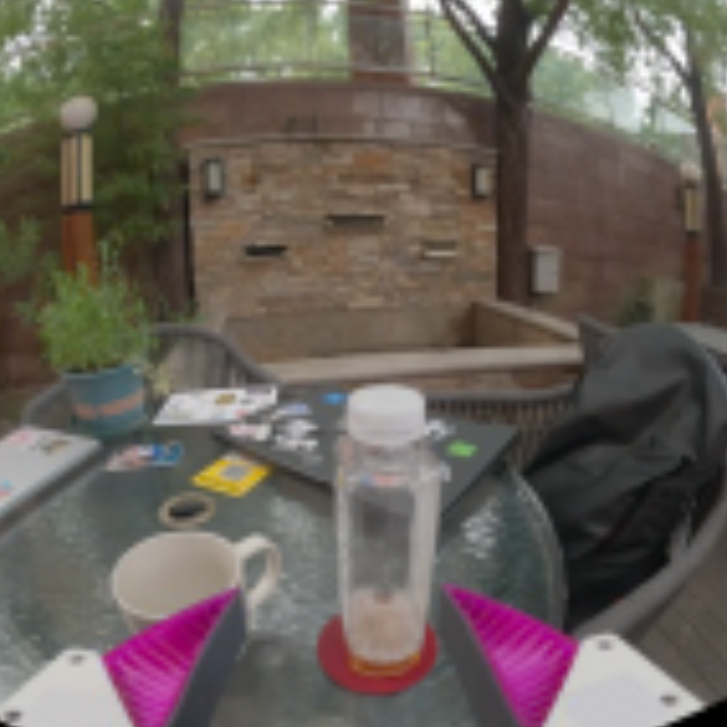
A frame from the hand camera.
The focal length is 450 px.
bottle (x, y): (386, 535)
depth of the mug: 0.30 meters
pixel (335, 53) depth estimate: 3.25 meters
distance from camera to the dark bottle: No dark bottle in this image
